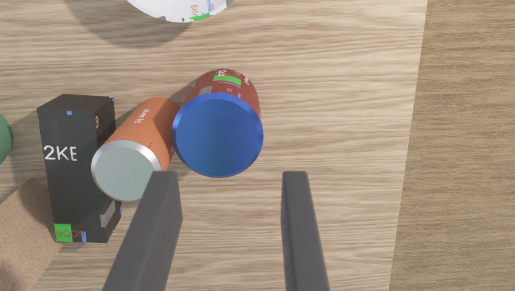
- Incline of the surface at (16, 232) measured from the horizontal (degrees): 90 deg
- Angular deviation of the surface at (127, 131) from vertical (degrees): 0 deg
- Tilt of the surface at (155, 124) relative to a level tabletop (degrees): 90 deg
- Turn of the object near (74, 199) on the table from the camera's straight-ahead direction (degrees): 9 deg
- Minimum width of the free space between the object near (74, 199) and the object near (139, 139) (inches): 0.9 inches
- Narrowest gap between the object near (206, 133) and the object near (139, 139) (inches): 0.3 inches
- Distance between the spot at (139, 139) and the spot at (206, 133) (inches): 2.0 inches
